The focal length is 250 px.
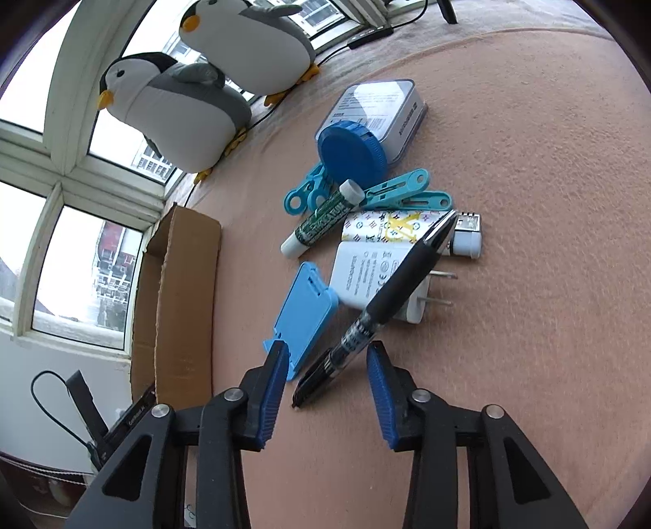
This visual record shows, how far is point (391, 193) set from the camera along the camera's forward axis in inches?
4.87

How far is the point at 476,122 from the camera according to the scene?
0.117 meters

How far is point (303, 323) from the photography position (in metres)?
0.142

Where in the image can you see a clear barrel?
[374, 313]

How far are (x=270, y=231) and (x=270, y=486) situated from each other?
0.221 m

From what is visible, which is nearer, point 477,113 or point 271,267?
point 477,113

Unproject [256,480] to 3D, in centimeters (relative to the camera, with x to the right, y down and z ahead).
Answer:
(-6.2, 17.2, 16.1)

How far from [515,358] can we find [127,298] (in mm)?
795

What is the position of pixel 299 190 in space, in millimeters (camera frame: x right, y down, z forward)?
(-21, -70, 181)

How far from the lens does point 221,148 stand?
0.343m

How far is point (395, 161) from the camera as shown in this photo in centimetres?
14.7

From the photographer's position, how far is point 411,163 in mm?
143

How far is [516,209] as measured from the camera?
98mm

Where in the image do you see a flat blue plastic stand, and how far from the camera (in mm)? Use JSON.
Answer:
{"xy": [301, 313], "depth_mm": 144}

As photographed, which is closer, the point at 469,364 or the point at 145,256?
the point at 469,364

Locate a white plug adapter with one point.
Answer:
(378, 280)

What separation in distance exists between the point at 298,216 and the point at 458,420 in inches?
6.98

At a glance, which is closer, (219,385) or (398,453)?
(398,453)

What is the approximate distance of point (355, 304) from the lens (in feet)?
0.399
